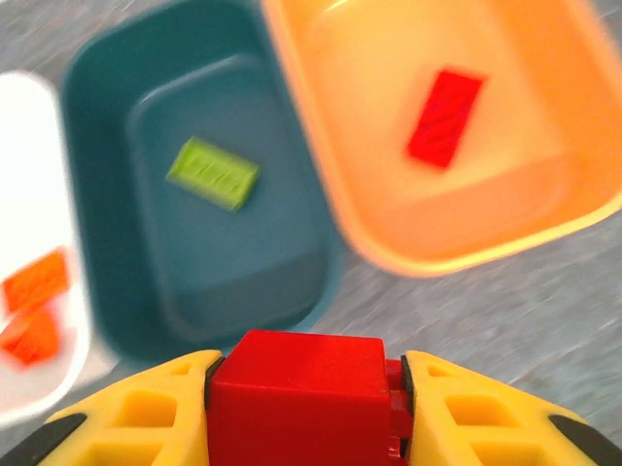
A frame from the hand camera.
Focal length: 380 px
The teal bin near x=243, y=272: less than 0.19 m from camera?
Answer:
no
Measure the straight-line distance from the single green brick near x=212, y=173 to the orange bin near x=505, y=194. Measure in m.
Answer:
Around 0.213 m.
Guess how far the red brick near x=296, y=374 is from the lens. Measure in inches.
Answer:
Depth: 3.0 in.
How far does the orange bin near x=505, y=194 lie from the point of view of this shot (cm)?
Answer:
About 25.7 cm.
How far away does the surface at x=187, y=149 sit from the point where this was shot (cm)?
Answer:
Approximately 29.8 cm.
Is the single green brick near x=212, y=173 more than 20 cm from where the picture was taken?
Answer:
yes
